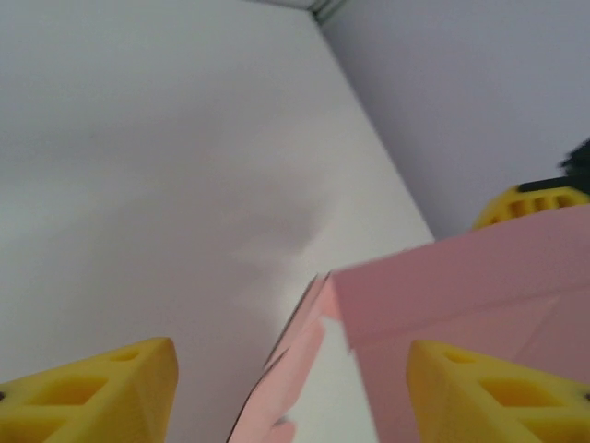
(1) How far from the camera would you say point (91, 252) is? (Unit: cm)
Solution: about 27.7 cm
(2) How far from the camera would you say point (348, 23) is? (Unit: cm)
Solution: about 70.3 cm
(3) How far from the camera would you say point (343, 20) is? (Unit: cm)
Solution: about 70.7 cm
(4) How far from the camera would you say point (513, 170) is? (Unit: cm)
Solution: about 62.7 cm
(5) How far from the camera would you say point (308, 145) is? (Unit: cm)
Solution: about 55.0 cm
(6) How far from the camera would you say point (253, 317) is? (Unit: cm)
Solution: about 36.1 cm
